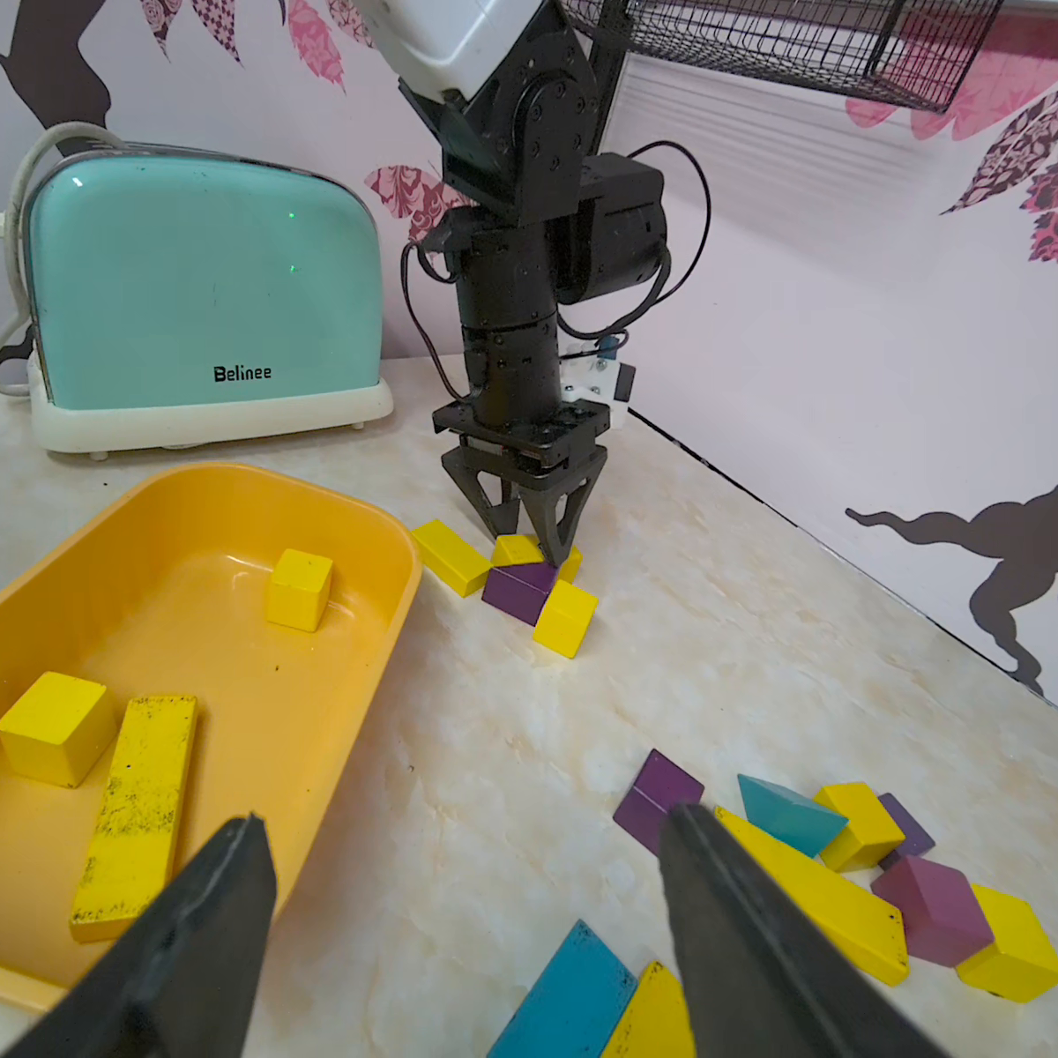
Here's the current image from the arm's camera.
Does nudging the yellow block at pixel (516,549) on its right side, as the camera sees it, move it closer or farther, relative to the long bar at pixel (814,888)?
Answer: Farther
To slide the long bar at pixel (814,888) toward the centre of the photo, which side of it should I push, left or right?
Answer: Right
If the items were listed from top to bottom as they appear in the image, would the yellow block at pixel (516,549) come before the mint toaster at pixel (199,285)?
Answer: No
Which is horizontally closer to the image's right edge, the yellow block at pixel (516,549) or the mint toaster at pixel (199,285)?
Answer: The yellow block
